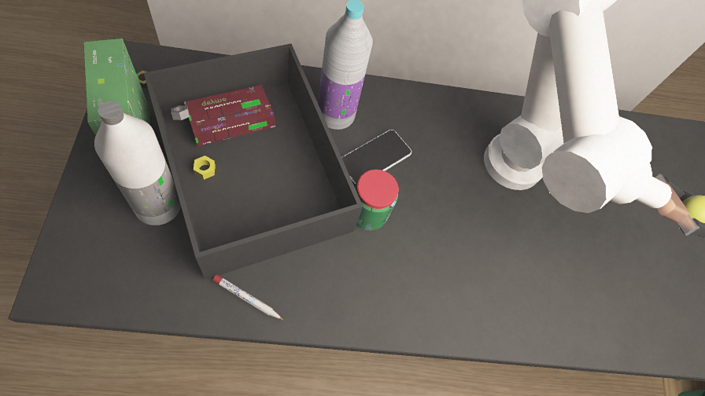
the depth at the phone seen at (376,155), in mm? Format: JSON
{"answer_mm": 1072}
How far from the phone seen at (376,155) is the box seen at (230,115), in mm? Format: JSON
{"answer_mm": 321}
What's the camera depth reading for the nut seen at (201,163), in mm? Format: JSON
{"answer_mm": 1001}
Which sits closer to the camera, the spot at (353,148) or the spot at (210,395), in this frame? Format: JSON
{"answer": "spot at (353,148)"}
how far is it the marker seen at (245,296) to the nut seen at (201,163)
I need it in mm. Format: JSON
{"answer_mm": 296}
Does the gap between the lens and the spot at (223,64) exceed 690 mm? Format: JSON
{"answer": true}
